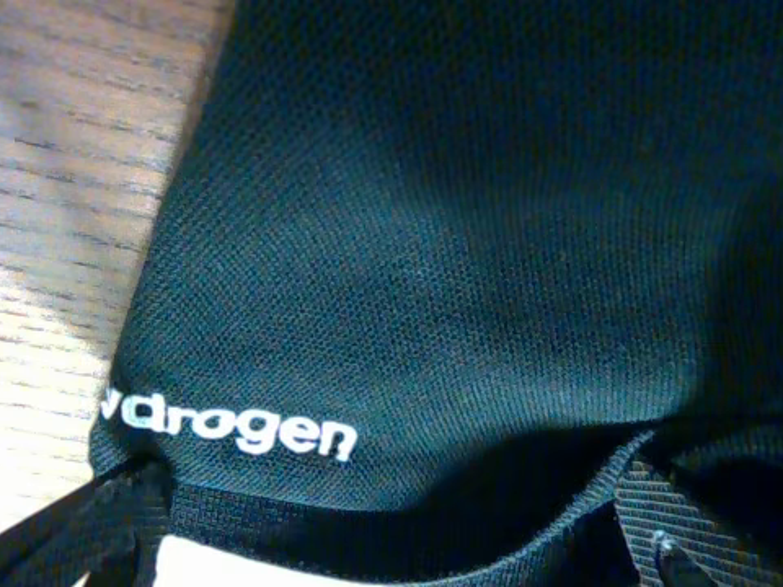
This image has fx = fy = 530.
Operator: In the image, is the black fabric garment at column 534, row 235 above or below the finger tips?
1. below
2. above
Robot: 2. above
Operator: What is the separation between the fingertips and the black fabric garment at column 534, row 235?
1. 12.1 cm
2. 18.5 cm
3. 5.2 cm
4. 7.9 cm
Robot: 3. 5.2 cm
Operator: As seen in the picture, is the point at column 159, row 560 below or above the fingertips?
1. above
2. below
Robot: 2. below
